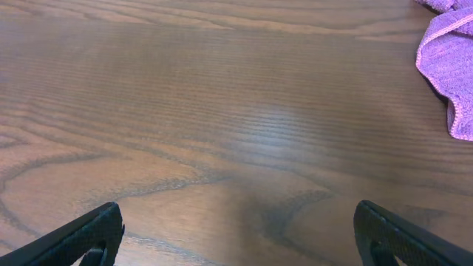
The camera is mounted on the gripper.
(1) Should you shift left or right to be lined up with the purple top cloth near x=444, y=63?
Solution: right
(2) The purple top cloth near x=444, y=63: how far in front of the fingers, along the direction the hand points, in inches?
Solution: around 6.3 inches
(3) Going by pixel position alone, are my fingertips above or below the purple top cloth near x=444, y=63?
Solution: below
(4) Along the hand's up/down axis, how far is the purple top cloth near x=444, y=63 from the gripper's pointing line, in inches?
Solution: 1.5 inches up
